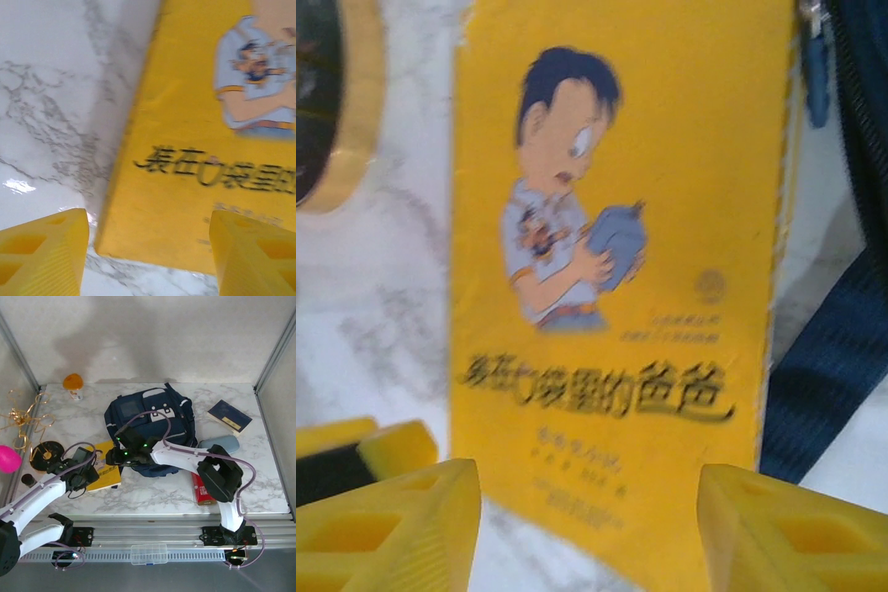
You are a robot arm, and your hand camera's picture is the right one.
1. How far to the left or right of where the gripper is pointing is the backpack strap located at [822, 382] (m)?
Close to 0.067 m right.
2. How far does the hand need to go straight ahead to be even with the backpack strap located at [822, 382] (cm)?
Something like 4.8 cm.
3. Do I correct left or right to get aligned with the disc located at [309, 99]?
Going by the photo, left.
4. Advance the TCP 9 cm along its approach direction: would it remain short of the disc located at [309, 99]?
yep
